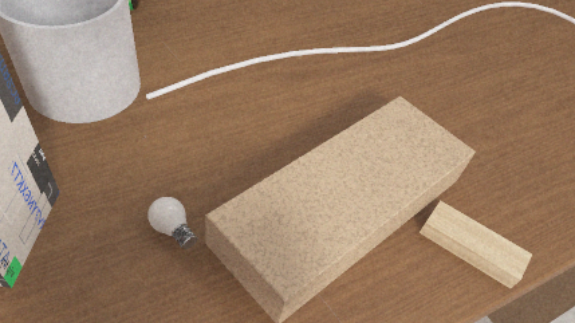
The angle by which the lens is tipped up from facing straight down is 42°.
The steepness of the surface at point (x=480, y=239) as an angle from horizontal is 0°.
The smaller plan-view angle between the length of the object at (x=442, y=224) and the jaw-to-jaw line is 35°.
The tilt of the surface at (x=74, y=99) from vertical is 0°.
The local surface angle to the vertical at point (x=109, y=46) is 0°.
